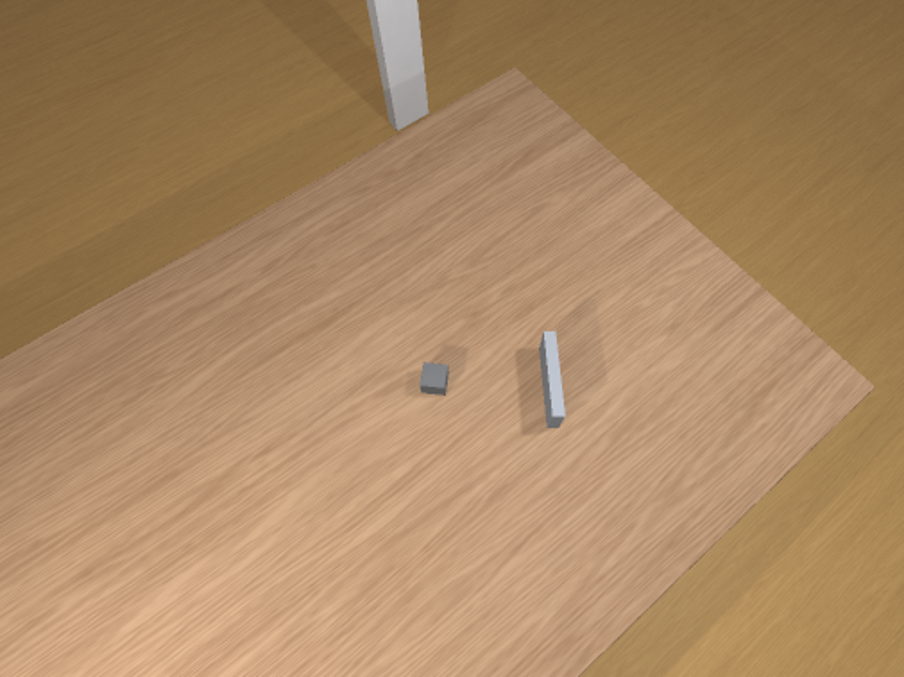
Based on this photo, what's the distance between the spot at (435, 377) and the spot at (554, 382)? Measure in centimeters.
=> 20.7 cm
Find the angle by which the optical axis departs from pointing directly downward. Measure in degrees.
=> 23°
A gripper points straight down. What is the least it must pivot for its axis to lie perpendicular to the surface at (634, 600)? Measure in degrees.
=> 0°
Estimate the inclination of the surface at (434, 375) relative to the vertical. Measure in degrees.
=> 90°
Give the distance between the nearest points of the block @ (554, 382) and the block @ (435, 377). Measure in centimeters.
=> 17.1 cm
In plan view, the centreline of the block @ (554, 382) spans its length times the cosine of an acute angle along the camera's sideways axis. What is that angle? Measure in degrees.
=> 88°
